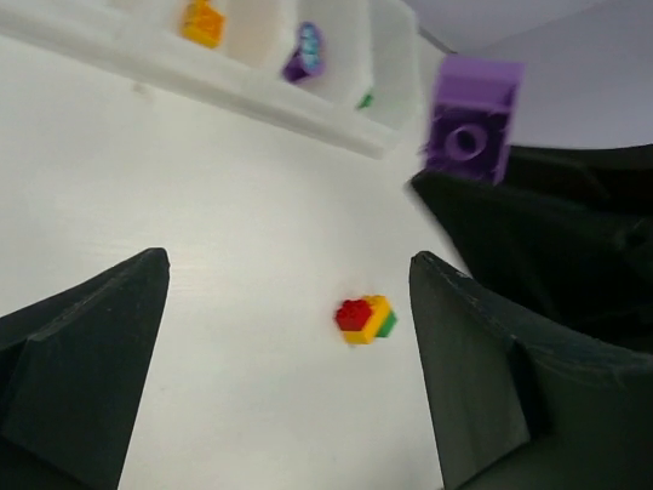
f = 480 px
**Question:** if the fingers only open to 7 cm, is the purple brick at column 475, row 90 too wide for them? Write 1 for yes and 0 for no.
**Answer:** 0

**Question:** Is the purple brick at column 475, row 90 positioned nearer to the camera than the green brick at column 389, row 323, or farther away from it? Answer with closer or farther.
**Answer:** closer

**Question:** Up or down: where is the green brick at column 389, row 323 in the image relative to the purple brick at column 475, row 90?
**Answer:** down

